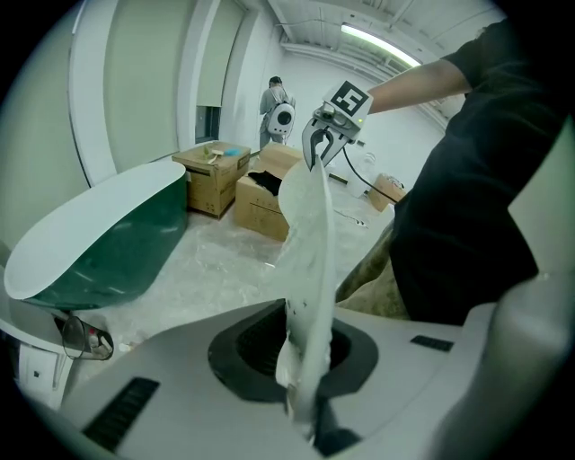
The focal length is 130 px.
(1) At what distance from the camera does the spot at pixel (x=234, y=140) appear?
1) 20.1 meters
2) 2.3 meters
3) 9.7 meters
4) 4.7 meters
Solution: 2) 2.3 meters
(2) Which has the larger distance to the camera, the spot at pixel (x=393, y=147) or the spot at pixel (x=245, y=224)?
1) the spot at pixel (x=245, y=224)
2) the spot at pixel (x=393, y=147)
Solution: 2) the spot at pixel (x=393, y=147)
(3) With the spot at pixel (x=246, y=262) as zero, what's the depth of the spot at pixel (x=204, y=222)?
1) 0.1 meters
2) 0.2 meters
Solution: 2) 0.2 meters
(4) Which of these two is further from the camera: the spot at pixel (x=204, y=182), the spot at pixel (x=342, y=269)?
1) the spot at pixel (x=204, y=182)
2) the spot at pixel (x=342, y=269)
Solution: 2) the spot at pixel (x=342, y=269)
